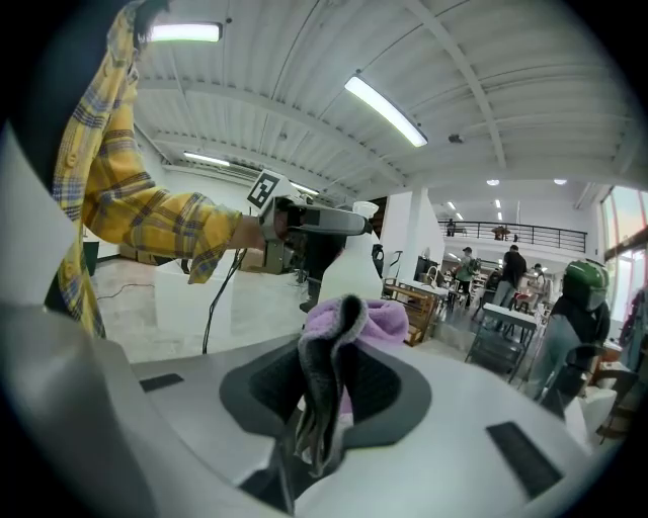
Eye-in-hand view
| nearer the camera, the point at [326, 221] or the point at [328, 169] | The point at [326, 221] |
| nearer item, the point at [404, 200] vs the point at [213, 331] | The point at [213, 331] |
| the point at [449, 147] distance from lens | 1.57 meters |
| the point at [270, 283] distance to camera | 3.18 meters |
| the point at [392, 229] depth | 3.35 meters |
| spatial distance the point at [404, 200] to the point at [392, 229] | 0.77 meters |
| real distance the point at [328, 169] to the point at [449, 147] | 2.48 meters |
